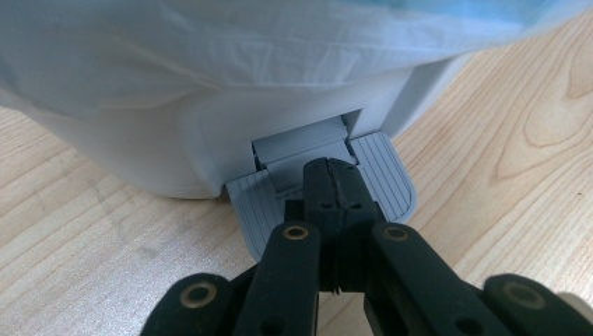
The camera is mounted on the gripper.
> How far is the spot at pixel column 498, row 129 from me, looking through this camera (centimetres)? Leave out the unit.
14.6
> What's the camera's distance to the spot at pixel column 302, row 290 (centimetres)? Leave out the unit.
5.3
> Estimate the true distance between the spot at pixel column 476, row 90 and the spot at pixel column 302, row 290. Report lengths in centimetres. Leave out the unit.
15.1
